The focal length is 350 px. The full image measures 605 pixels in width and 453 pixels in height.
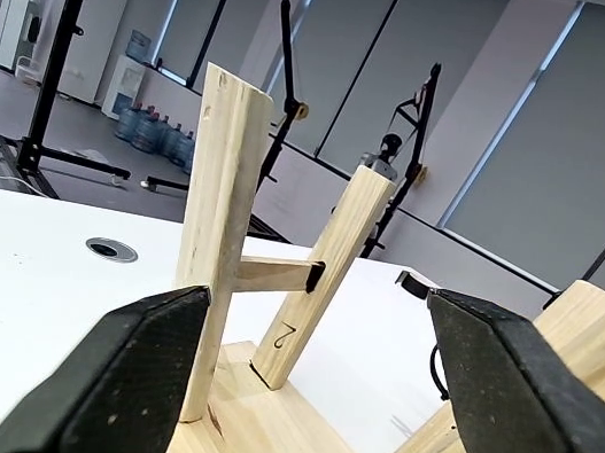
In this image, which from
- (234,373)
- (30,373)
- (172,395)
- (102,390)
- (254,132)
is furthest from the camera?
(234,373)

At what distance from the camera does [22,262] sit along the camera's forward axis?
1.168 ft

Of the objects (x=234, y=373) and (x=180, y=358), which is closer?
(x=180, y=358)

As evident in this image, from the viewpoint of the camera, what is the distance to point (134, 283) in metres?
0.409

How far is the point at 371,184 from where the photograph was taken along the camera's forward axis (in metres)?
0.269

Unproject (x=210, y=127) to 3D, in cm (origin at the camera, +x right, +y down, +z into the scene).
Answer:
(-4.5, -4.8, 18.5)

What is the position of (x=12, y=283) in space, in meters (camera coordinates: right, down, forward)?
(-0.254, 0.052, 0.320)

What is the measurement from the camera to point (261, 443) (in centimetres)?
25.3

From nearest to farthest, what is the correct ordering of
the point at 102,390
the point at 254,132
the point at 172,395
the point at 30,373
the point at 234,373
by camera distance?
1. the point at 102,390
2. the point at 172,395
3. the point at 254,132
4. the point at 30,373
5. the point at 234,373

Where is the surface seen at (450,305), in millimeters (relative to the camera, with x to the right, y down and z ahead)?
(37, 20, 83)

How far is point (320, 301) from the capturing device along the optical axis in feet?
0.968

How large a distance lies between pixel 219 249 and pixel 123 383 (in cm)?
13.1

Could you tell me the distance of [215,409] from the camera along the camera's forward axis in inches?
10.38

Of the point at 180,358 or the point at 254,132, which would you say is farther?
the point at 254,132

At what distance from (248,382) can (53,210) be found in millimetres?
357

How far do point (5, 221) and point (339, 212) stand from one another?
0.371 meters

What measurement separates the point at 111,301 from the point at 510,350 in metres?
0.386

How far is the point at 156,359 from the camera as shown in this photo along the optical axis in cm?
7.1

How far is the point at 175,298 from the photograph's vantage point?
85 millimetres

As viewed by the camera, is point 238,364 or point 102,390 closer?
point 102,390

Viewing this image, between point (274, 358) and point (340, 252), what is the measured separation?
0.122m

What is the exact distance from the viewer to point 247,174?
183 mm

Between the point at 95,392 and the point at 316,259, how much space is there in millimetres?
247
